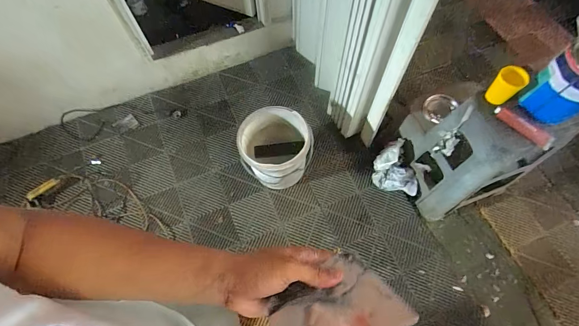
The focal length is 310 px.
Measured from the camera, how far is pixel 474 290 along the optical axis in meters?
1.331

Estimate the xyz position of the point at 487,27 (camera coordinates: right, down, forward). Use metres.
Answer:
(1.156, -0.786, 1.786)

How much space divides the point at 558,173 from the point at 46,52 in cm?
244.2

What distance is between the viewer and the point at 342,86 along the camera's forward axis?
4.573 feet

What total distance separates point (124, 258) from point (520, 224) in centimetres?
169.6

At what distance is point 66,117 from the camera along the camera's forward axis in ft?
5.107

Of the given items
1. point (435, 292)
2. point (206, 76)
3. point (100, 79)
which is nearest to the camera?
point (435, 292)

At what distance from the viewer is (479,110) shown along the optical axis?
1007mm

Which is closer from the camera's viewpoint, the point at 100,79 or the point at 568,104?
the point at 568,104

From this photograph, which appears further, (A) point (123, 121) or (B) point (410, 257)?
(A) point (123, 121)

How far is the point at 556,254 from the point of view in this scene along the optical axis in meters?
1.385

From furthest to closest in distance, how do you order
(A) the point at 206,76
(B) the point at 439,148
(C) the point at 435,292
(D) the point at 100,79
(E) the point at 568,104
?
(A) the point at 206,76 → (D) the point at 100,79 → (C) the point at 435,292 → (B) the point at 439,148 → (E) the point at 568,104

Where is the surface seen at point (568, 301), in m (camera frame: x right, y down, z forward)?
(1.179, 0.584, 1.296)

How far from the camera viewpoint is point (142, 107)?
1643 mm

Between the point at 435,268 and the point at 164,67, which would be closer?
the point at 435,268

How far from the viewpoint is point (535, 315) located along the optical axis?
127.1 cm

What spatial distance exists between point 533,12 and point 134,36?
2044mm

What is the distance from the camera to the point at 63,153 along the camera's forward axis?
1550mm

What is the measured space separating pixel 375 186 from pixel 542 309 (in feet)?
2.749

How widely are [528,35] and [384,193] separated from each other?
1281mm

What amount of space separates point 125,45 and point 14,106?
23.54 inches

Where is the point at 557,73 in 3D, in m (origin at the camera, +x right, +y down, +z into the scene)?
(0.756, -0.253, 0.866)

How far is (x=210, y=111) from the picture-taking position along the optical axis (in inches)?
66.88
